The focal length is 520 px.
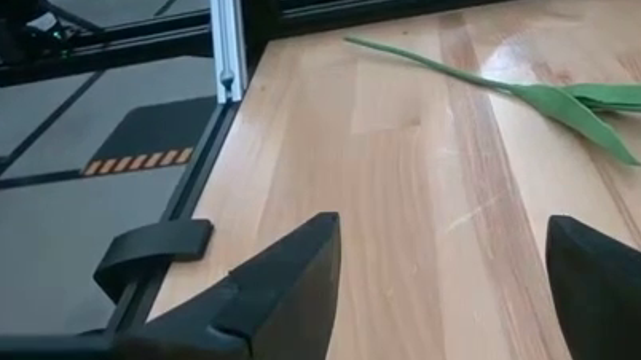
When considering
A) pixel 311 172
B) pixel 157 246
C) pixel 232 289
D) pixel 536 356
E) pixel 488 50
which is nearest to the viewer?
pixel 232 289

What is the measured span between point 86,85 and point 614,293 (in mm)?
3025

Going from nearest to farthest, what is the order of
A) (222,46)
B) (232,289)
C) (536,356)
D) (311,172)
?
(232,289) < (536,356) < (311,172) < (222,46)

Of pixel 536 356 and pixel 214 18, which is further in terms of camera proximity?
pixel 214 18

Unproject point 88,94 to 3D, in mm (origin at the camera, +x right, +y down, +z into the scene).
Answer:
(-1124, -426, 2694)

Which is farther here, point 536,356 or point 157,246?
point 157,246

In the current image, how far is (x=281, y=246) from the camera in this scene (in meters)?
0.088

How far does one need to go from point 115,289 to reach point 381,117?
0.185 metres

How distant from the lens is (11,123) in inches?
103.76

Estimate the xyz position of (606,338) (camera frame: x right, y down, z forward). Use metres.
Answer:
(0.045, 0.025, 0.077)

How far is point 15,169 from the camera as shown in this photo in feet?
7.412

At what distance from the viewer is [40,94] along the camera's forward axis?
2.847 metres

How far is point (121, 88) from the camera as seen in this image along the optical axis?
264.3 cm

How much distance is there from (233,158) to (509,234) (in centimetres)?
18.9

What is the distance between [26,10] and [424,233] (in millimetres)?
463

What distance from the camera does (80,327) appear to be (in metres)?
1.462

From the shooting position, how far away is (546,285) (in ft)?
0.685

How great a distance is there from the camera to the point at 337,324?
22.6 centimetres

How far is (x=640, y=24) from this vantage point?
0.351m

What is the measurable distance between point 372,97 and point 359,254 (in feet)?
0.486

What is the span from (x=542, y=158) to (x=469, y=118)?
2.40 inches

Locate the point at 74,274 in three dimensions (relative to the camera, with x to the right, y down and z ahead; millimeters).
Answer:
(-704, 270, 1636)

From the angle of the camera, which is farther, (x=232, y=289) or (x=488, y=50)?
(x=488, y=50)
